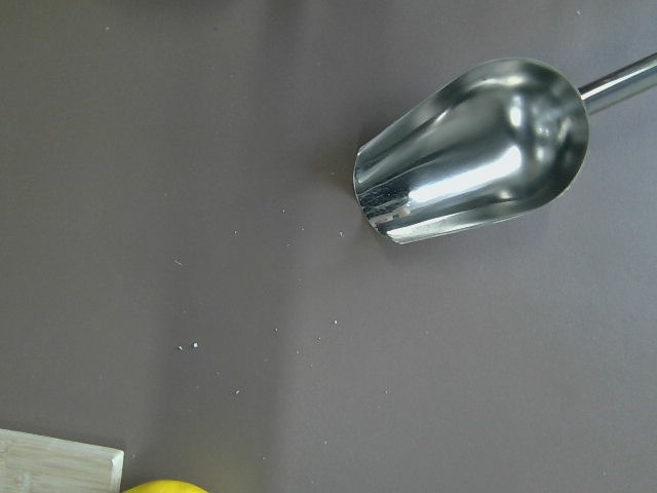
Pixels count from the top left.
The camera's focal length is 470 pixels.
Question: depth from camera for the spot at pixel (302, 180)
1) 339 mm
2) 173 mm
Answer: 1

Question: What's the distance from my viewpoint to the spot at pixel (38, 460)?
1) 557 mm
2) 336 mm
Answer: 2

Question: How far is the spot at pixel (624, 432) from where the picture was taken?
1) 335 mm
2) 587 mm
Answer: 1

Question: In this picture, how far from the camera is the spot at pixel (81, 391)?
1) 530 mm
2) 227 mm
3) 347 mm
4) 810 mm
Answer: 3

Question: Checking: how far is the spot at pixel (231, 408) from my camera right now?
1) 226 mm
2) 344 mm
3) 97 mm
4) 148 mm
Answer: 2

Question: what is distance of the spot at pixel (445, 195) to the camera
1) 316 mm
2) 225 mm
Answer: 1

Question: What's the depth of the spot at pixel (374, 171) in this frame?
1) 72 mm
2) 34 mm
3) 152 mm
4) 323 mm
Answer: 4

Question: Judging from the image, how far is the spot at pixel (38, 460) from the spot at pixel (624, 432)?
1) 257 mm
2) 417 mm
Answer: 2

